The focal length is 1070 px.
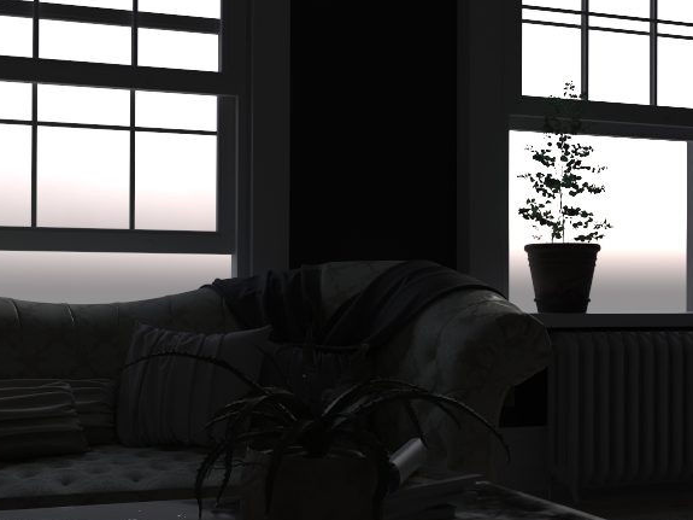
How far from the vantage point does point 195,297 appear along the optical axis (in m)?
4.27

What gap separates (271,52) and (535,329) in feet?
6.65

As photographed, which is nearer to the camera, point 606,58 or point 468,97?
point 468,97

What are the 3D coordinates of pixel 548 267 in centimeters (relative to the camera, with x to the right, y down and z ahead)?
(99, 4, 530)

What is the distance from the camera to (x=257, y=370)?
3873 mm

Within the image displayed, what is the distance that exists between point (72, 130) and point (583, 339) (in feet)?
8.55

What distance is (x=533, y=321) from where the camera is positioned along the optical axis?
11.7 feet

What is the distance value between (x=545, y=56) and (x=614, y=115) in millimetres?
487

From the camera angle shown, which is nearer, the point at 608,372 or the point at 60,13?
the point at 60,13

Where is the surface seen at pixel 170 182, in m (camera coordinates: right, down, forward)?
(-0.80, -0.35, 4.81)

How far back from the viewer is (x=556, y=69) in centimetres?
554

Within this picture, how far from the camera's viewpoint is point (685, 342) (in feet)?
18.0

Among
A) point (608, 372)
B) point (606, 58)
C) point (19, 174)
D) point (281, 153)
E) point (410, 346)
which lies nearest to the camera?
point (410, 346)

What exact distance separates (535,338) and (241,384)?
1045mm

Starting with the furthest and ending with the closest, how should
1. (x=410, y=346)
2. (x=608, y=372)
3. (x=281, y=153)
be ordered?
(x=608, y=372)
(x=281, y=153)
(x=410, y=346)

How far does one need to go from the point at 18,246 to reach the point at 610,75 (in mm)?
3131

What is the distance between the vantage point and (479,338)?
3.53m

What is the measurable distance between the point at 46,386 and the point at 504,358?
61.2 inches

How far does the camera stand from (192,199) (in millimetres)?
4844

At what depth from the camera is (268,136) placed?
488 centimetres

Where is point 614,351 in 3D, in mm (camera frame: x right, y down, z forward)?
(1309, 451, 5302)

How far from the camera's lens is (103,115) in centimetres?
470
